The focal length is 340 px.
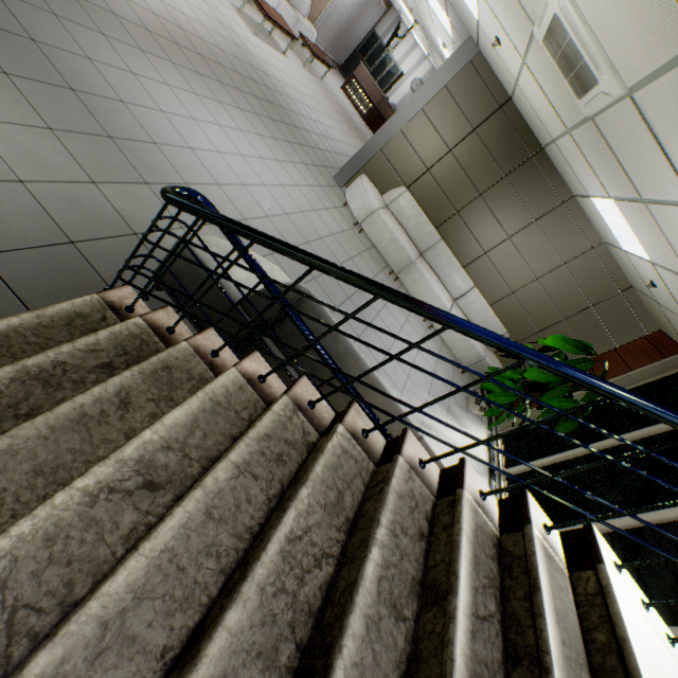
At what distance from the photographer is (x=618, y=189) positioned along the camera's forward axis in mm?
3871

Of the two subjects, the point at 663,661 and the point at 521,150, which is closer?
the point at 663,661

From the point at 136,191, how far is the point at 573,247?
701 cm

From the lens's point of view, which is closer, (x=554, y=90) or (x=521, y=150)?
(x=554, y=90)

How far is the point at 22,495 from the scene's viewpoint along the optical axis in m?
1.18

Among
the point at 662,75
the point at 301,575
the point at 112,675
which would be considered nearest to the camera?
the point at 112,675

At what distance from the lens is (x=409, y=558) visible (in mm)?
1397

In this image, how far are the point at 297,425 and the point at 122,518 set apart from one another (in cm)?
83

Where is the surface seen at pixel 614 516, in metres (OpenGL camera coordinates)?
(1.26, -0.81, -1.54)

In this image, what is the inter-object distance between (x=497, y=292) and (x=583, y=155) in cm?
313

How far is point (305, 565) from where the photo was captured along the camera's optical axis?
124 cm

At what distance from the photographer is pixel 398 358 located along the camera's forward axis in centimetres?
163

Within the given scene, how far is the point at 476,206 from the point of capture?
261 inches

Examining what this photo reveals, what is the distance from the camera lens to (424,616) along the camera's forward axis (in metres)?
1.27

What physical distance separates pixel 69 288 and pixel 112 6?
14.7 feet

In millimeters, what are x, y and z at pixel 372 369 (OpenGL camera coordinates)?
(168, -152, -1704)

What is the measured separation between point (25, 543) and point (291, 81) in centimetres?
1084

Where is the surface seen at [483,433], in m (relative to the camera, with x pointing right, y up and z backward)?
(2.71, -1.78, -6.36)

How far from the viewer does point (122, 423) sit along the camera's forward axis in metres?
1.51

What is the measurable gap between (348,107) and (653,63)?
13.6 meters

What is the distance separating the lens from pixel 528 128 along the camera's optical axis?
5895 mm

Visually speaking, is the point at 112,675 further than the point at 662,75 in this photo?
No

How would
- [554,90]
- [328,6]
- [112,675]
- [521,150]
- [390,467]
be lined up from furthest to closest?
[328,6] > [521,150] > [554,90] > [390,467] > [112,675]
